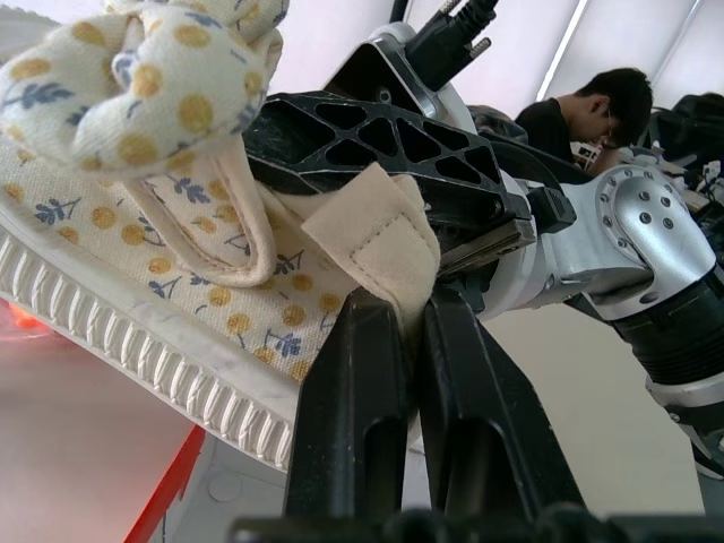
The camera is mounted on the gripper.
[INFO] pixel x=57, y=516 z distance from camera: 9.4 in
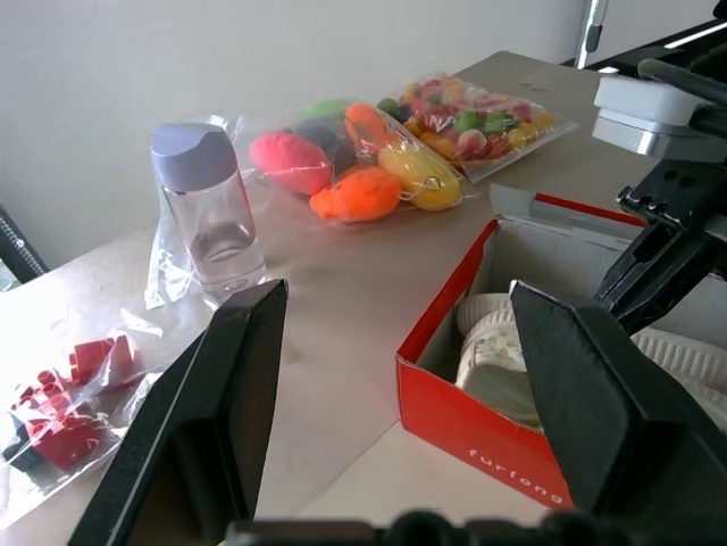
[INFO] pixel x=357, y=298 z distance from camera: 13.6 in
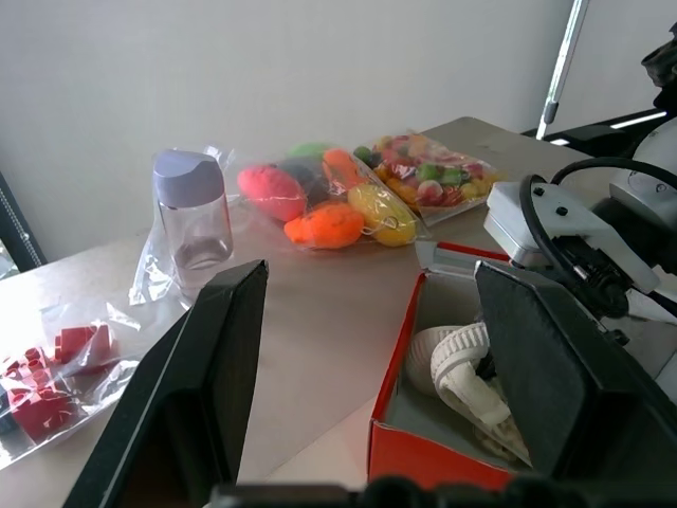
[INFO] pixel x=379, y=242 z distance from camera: 17.8 in
